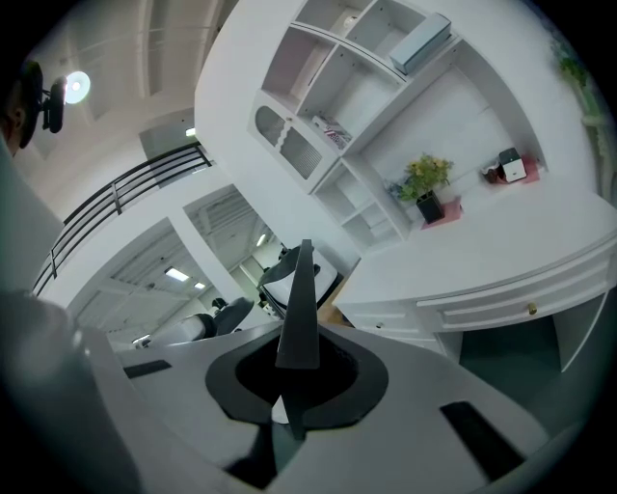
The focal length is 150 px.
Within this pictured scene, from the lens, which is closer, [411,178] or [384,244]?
[411,178]

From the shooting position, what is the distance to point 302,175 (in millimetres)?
794

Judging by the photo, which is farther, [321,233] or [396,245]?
[321,233]

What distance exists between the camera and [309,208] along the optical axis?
1324mm

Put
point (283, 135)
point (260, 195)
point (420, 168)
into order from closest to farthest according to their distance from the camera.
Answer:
point (420, 168)
point (283, 135)
point (260, 195)

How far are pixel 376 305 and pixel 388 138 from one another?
0.814m

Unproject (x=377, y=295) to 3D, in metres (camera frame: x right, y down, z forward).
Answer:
(0.261, 0.181, 0.496)

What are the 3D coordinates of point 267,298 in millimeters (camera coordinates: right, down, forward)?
(-363, 471, 1266)

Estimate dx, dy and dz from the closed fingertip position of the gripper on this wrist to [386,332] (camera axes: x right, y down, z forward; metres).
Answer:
(0.352, 0.320, 0.432)

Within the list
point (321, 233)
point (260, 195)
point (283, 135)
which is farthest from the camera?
point (260, 195)

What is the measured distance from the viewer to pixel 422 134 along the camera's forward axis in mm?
489

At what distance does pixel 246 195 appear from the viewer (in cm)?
189.5

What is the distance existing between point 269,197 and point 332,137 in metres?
1.117

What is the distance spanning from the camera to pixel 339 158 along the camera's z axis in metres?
0.617

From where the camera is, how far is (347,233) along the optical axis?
0.854 meters

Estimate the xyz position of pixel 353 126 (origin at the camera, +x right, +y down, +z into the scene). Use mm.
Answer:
(261, -682, 668)

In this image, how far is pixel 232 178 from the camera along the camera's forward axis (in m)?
1.864

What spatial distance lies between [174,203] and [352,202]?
2097mm

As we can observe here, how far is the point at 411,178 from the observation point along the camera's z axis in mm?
619

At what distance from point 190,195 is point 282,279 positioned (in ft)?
5.694

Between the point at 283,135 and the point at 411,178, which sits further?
the point at 283,135

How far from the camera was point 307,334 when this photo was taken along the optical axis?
77mm

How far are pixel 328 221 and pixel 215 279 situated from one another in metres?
1.366

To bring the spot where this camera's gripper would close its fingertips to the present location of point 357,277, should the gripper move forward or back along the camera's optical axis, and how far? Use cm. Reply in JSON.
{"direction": "forward", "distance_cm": 61.9}

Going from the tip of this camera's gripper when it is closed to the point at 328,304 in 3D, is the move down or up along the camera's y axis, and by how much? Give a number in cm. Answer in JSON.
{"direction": "down", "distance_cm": 30.3}

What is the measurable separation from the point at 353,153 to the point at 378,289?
0.685 meters

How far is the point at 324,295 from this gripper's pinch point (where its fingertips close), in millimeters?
1033
